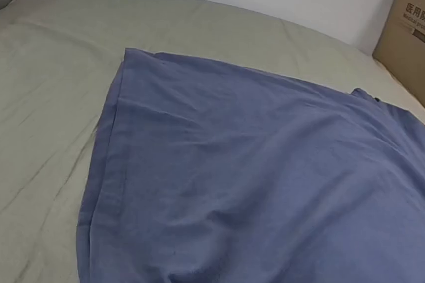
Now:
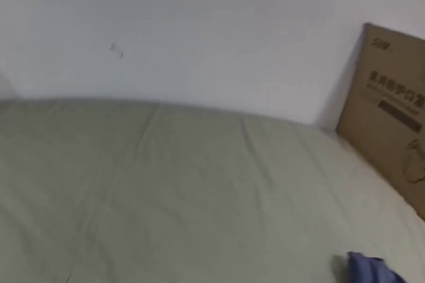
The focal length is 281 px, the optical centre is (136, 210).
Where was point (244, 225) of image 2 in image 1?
[285, 71]
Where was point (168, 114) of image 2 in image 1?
[215, 8]
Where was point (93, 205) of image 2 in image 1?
[153, 40]
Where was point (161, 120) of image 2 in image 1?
[208, 10]
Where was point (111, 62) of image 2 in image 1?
out of view
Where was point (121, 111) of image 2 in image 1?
[171, 1]
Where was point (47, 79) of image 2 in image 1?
out of view
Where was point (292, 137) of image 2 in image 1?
[329, 44]
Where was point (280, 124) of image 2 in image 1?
[319, 35]
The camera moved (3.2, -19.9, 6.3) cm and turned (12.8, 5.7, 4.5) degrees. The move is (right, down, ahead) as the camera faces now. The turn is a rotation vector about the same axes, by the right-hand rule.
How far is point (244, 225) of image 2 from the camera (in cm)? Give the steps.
Same point in image 1: (285, 71)
Lens distortion: too large to triangulate
Depth by eye ≈ 44.8 cm
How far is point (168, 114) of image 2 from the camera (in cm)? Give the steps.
Same point in image 1: (215, 8)
Lens distortion: too large to triangulate
Depth by eye ≈ 82.7 cm
